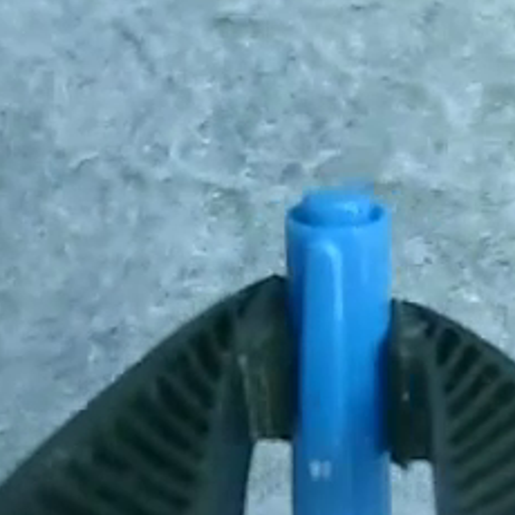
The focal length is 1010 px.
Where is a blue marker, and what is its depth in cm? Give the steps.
Location: (336, 229)
Edges: (296, 425), (386, 425)
Apparent size = 386 - 296 = 90 px
Physical size: about 1.0 cm
Depth = focal length * physical size / apparent size = 1010 * 1.0 / 90 = 11.2 cm
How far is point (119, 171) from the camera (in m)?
0.18
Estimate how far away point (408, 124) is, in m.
0.19
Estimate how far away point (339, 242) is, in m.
0.11
